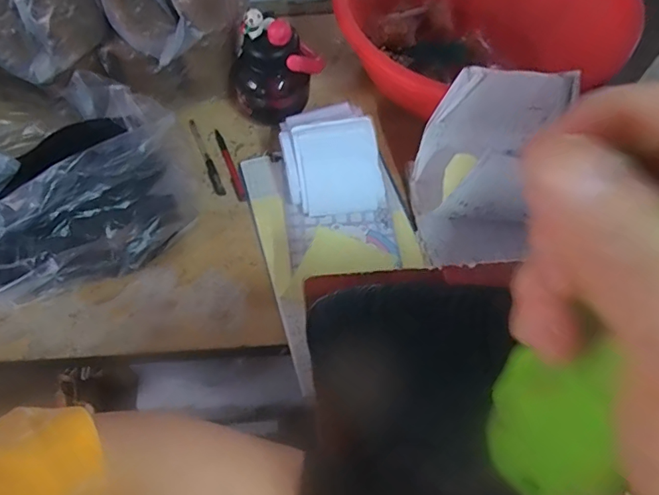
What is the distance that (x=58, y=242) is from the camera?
582 mm

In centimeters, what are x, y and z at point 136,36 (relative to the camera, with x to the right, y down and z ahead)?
(-26.8, -29.1, 67.0)

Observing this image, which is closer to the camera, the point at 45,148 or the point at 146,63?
the point at 45,148

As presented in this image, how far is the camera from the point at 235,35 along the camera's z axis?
722 millimetres

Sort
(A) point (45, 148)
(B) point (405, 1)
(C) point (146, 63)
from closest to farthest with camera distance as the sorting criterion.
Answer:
1. (A) point (45, 148)
2. (C) point (146, 63)
3. (B) point (405, 1)

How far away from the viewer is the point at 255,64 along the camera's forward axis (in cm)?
69.9

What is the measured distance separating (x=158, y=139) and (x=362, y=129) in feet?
0.903

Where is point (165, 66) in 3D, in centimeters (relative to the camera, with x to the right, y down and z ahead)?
(-23.4, -25.6, 69.1)

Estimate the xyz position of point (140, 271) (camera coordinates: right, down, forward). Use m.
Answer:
(-0.253, 0.032, 0.640)

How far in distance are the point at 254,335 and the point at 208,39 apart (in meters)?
0.421

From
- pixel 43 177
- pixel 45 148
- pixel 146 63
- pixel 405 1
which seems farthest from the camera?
pixel 405 1

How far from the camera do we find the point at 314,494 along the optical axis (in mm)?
296

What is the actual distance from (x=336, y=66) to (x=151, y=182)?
40.0 cm

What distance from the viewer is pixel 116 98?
64.5cm

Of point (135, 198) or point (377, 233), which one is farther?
point (377, 233)

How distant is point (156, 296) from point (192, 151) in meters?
0.234

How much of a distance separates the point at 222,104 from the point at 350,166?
0.249 metres

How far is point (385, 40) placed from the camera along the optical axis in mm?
819

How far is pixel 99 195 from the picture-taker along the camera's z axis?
605 millimetres

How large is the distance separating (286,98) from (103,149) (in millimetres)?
281

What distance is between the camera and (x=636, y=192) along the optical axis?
0.102 metres

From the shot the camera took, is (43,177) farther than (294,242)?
No

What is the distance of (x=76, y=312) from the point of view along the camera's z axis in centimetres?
61.3
